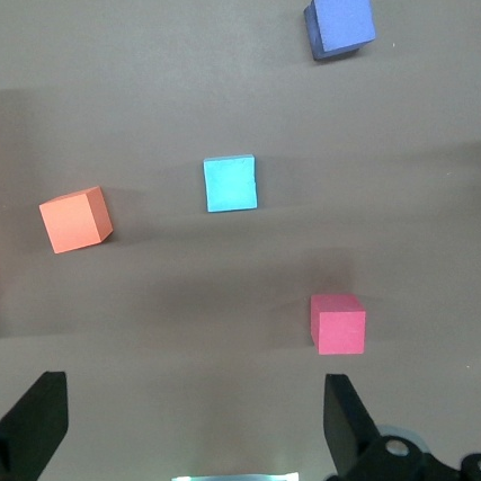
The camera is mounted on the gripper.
1. For alignment with the free blue block, is a rightward move of the end effector required?
Yep.
2. Does the orange cube at <77, 220> appear on the left or right relative to the tool tip?
Pretty sure it's left.
3. Lateral offset direction of the red cube at <337, 323> relative to the TCP: left or right?
From what I can see, right.
4. How far should I advance the hand so its fingertips are level with the red cube at <337, 323>?
Roughly 14.9 in.
5. How far away along the pointing direction is the orange cube at <77, 220> from the gripper fingertips?
14.1 in from the fingertips.
